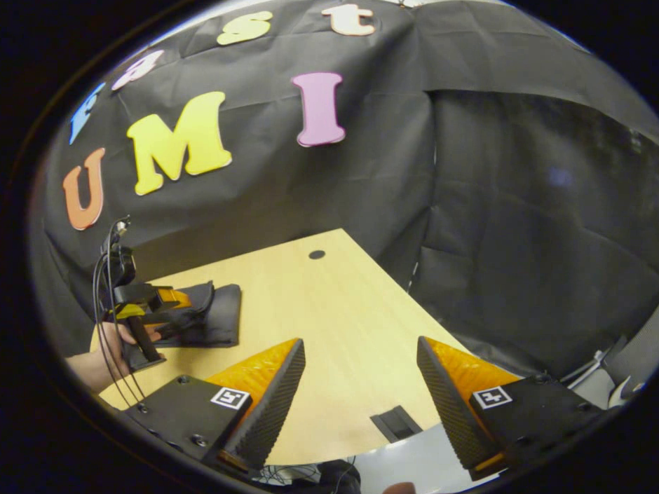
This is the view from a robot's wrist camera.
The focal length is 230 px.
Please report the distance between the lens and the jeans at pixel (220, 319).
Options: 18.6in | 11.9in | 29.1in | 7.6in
18.6in
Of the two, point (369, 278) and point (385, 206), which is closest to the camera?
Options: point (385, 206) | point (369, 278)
point (369, 278)
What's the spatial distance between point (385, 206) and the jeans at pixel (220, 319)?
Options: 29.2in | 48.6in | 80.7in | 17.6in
29.2in
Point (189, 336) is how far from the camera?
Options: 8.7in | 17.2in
17.2in
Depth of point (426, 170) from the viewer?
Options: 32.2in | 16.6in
32.2in
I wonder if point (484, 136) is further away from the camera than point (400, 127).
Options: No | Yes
No
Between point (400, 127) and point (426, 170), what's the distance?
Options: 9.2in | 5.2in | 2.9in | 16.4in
9.2in
